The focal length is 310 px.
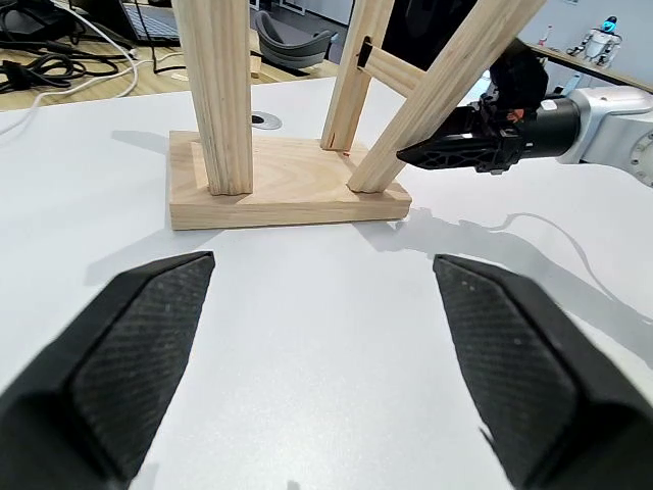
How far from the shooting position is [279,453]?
16.6 cm

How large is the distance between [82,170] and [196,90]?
168 mm

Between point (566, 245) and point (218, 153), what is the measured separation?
1.392 feet

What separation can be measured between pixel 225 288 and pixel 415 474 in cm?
17.0

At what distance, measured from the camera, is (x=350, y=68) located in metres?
0.324

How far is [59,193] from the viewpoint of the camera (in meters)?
0.264

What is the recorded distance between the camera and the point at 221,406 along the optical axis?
0.176 metres

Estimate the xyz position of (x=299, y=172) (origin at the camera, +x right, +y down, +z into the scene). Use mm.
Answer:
(-27, -87, 332)

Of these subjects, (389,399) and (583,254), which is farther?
(583,254)

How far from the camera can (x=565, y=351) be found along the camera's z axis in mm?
51

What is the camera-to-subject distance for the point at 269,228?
11.57 inches

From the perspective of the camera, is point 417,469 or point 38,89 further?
point 38,89

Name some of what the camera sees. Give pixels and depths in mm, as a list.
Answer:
- short crossbar (393, 72): 275 mm
- board (286, 184): 309 mm

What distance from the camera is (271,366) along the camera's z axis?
19.9 cm

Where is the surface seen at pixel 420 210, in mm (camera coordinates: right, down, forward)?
(118, -51, 378)

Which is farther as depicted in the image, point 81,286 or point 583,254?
point 583,254

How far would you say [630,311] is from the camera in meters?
0.322

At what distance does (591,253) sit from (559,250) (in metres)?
0.049
